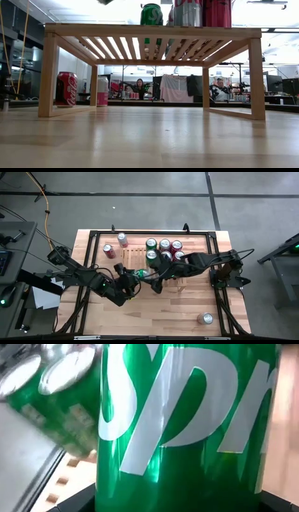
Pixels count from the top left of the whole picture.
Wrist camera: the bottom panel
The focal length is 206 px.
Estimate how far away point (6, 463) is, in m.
2.217
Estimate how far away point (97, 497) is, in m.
0.075
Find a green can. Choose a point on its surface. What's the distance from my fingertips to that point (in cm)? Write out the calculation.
Where the fingertips would meet: pixel (167, 490), depth ≈ 11.0 cm
Green can: pixel (185, 447), depth ≈ 5.9 cm
Forward = object depth - fingertip depth = 5.9 - 11.0 = -5.1 cm
Right of the fingertips ≈ 0.1 cm
Down from the fingertips ≈ -2.1 cm
Total distance = √(forward² + right² + down²) = √((-5.1)² + 0.1² + (-2.1)²) = 5.5 cm
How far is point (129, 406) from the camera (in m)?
0.062
